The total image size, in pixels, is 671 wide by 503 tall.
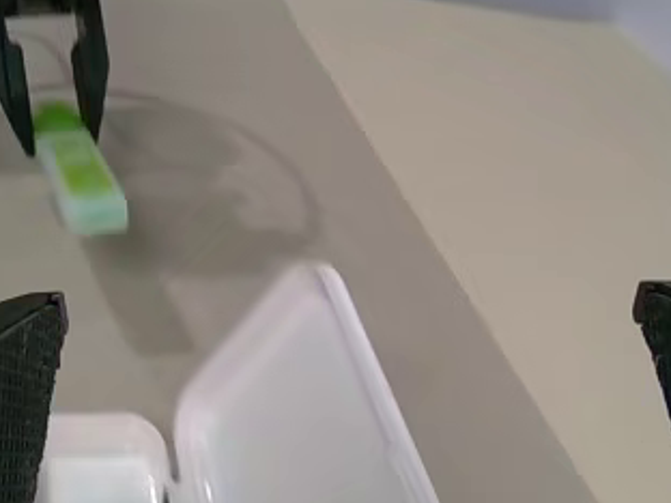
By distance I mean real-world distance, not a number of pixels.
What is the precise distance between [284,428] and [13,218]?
0.684 ft

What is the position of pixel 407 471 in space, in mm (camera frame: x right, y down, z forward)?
(18, 56, 215)

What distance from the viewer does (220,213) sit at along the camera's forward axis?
17.66 inches

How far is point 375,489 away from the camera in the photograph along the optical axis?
22.3 centimetres

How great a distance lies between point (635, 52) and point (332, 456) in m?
0.727

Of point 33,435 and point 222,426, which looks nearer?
point 33,435

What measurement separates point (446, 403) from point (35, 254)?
19.9 cm

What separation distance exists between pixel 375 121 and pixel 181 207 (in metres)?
0.191

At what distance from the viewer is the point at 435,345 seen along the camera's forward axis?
0.411 meters

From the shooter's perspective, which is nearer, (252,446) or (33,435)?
(33,435)

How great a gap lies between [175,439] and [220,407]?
0.072ft

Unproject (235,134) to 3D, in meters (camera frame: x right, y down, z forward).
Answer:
(-0.061, -0.072, 0.518)

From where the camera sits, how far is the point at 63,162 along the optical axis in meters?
0.354

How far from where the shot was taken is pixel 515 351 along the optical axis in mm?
422

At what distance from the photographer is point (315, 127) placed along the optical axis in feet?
1.818

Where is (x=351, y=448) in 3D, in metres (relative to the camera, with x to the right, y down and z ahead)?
(0.004, 0.054, 0.235)

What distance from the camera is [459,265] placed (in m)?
0.472

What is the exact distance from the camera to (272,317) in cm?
27.8

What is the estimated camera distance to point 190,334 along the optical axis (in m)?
0.369

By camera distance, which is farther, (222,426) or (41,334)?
(222,426)

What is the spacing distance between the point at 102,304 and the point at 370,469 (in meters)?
0.185
